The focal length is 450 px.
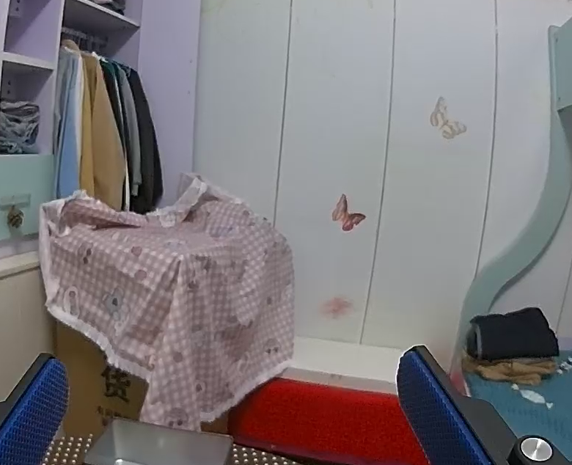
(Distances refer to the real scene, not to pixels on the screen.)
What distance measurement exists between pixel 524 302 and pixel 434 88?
88.0 centimetres

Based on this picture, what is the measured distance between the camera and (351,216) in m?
1.713

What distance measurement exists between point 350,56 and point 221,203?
2.455 feet

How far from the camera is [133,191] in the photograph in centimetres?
157.7

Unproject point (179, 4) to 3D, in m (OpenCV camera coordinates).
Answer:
(-0.414, -0.945, 1.664)

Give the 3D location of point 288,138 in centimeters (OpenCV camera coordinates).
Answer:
(1.4, -36.1, 172.3)

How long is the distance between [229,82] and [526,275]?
4.563 feet

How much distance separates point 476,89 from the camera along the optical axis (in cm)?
154.1

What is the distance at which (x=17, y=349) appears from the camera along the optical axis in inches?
41.27

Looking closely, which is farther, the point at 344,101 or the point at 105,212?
the point at 344,101

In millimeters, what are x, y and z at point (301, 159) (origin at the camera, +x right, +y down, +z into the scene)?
(63, -278, 1722)

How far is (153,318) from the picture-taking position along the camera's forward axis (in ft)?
3.394

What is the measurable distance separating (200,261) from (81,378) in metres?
0.534

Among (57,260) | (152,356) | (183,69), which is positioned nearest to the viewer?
(152,356)

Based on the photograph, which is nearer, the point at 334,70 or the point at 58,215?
the point at 58,215

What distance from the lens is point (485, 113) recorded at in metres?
1.546

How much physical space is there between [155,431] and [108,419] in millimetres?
894

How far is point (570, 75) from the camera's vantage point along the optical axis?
1.286 meters

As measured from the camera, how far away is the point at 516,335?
1388mm

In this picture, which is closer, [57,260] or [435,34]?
[57,260]

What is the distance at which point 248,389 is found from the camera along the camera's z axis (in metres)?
1.393

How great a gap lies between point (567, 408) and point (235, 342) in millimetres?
1078

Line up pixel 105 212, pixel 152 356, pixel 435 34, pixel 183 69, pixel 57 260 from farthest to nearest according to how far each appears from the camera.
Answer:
pixel 183 69
pixel 435 34
pixel 105 212
pixel 57 260
pixel 152 356
